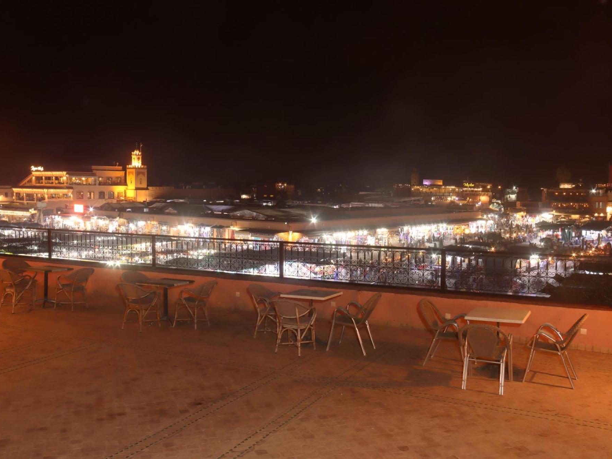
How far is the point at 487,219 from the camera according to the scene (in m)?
50.3

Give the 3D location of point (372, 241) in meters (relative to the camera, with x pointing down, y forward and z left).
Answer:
(0.72, 31.69, -3.98)

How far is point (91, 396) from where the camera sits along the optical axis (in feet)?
17.6

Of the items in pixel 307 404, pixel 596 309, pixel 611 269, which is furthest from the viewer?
pixel 611 269

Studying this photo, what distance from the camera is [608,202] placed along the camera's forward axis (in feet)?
186

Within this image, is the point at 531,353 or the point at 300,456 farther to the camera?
the point at 531,353

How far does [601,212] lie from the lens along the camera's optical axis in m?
56.2

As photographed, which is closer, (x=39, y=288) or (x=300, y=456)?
(x=300, y=456)

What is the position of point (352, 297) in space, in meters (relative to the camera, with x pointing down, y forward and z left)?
(1.11, 8.69, -0.77)

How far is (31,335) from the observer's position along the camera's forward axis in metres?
7.70

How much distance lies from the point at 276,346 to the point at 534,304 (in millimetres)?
3632

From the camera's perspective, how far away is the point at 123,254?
12.1 meters

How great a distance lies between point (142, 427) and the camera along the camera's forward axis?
4638 mm

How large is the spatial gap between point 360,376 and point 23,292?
6.45 meters

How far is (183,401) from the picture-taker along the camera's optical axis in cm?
526

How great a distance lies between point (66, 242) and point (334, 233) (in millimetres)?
18821

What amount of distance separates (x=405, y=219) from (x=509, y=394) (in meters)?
35.1

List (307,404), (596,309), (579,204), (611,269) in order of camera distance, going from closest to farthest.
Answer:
(307,404)
(596,309)
(611,269)
(579,204)

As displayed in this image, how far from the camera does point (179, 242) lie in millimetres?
13476

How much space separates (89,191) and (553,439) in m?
77.8

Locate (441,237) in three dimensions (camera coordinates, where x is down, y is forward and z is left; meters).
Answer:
(0.52, 36.01, -9.14)

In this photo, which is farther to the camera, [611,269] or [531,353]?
[611,269]

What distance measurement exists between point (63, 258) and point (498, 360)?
10.1 m
